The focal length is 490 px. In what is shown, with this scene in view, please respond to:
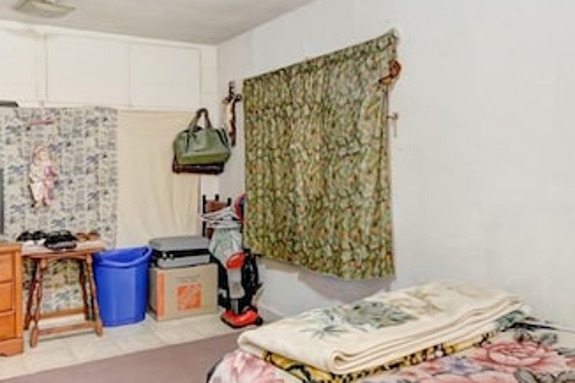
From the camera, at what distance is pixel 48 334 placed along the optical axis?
3481 millimetres

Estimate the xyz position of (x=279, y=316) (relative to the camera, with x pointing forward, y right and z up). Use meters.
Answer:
(3.84, -0.08, -0.94)

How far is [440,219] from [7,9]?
10.3ft

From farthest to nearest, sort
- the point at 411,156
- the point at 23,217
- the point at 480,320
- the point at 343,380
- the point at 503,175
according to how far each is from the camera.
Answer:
1. the point at 23,217
2. the point at 411,156
3. the point at 503,175
4. the point at 480,320
5. the point at 343,380

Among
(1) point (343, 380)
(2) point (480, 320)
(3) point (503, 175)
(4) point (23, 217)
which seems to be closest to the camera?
(1) point (343, 380)

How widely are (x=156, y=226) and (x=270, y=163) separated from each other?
1.33 meters

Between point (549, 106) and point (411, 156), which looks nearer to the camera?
point (549, 106)

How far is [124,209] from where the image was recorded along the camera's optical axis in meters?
4.15

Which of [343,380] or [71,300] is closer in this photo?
[343,380]

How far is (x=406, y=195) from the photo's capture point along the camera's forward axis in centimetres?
277

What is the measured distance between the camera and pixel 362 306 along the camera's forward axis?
6.61 ft

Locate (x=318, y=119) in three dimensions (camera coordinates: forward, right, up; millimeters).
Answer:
(3217, 188, 477)

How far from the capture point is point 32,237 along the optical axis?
3.56m

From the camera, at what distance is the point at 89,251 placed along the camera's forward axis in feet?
11.4

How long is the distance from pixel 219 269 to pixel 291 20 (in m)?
2.06

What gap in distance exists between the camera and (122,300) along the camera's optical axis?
3.80m

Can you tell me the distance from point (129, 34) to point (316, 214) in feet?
7.46

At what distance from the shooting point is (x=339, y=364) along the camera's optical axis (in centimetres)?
153

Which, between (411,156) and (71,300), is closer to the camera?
(411,156)

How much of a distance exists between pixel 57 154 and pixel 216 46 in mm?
1755

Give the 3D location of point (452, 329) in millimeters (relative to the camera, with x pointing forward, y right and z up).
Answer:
(1859, 575, -482)

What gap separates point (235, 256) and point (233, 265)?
0.07m

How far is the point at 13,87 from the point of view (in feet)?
11.7
